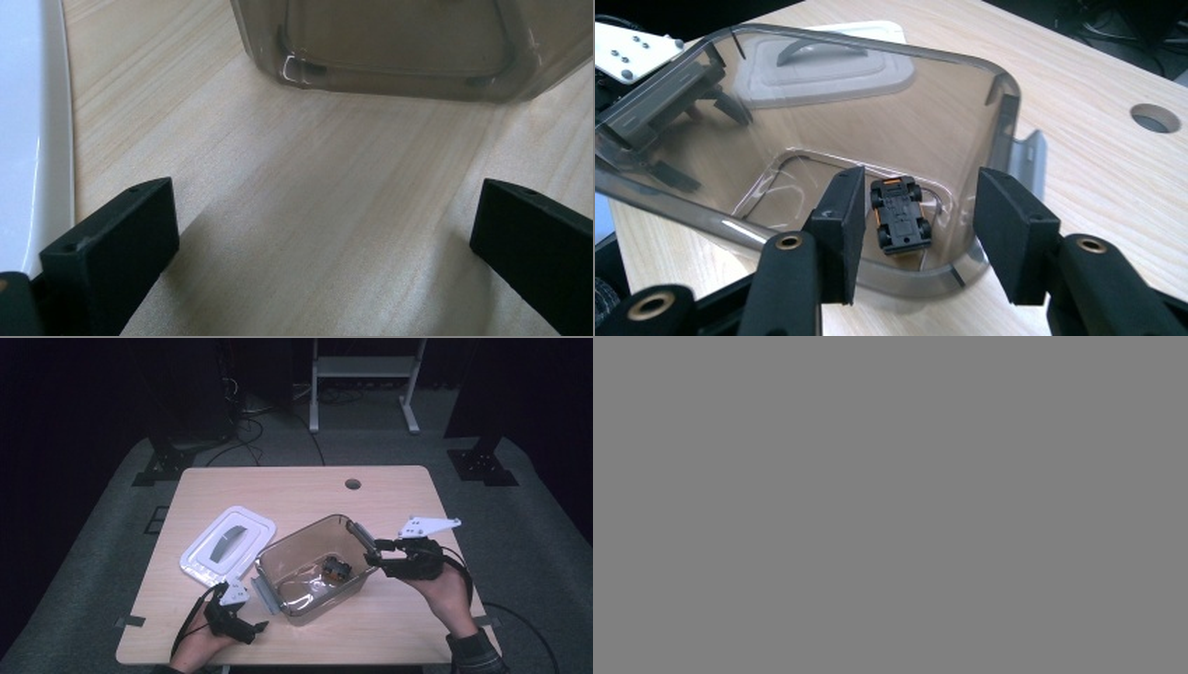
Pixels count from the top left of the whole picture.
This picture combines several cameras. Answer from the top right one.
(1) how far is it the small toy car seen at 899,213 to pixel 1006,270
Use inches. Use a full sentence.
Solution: In the real scene, the small toy car seen at 899,213 and pixel 1006,270 are separated by 6.5 in, point to point.
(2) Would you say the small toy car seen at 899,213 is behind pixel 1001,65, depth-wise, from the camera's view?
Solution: no
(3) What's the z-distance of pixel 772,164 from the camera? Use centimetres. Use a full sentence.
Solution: From the viewpoint of this photo, pixel 772,164 is 31.9 cm away.
